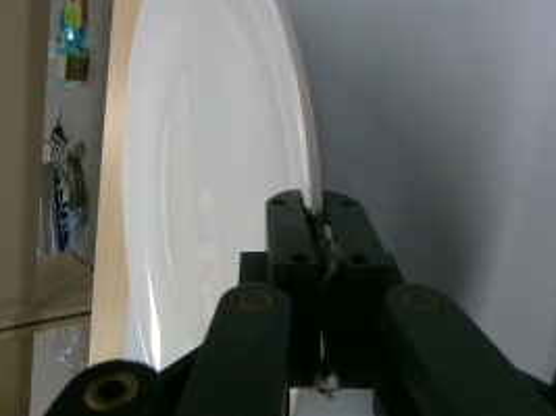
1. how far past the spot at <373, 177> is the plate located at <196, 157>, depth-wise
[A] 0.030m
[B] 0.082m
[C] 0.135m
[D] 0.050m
D
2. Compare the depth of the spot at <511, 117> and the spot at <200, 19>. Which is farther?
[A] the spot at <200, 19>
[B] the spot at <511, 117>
A
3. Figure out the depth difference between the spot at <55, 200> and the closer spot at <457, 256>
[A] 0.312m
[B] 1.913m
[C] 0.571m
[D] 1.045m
B
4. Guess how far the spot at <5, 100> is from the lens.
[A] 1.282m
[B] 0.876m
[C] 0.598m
A
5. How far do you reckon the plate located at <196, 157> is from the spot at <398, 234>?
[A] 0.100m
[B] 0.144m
A
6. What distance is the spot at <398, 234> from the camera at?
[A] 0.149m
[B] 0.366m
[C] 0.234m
A
